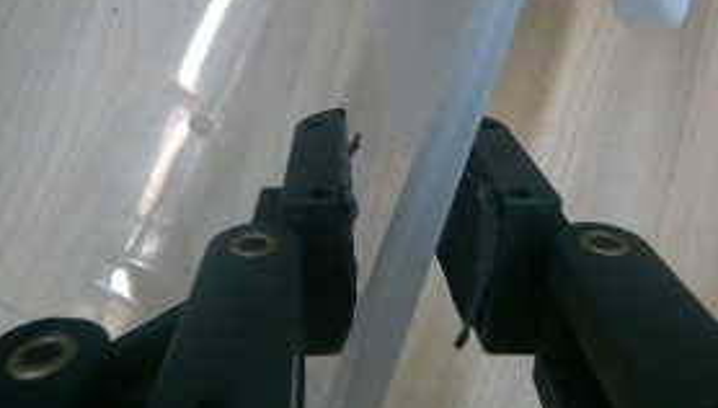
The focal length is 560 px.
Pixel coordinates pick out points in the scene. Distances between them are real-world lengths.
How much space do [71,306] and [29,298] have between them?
0.01 meters

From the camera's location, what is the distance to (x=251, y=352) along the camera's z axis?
61 millimetres

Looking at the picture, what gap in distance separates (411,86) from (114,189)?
0.10 metres

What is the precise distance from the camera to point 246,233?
0.08 metres

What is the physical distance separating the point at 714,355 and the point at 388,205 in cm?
11.3

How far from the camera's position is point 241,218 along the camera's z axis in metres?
0.17

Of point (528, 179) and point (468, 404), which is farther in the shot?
point (468, 404)

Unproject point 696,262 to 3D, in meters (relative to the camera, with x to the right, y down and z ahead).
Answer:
(0.097, 0.017, 0.162)

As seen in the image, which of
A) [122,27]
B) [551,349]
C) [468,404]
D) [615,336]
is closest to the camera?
[615,336]

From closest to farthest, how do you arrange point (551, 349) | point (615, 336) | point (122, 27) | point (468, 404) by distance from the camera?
point (615, 336) → point (551, 349) → point (468, 404) → point (122, 27)

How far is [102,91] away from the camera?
17.7 cm

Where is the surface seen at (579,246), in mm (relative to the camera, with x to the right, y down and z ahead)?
(30, 6, 77)

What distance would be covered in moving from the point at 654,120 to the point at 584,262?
119 mm

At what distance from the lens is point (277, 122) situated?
0.569 ft

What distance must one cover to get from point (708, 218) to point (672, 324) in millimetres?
122

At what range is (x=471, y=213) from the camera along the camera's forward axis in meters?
0.09

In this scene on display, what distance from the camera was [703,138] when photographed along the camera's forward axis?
16.9 centimetres

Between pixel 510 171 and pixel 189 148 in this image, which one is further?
pixel 189 148

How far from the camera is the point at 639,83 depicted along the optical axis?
0.565 feet

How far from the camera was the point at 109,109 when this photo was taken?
0.18 m

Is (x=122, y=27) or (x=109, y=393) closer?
(x=109, y=393)

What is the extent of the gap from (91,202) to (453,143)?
0.13 m

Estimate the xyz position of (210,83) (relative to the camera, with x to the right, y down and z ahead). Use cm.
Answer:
(-4.7, -3.8, 17.6)
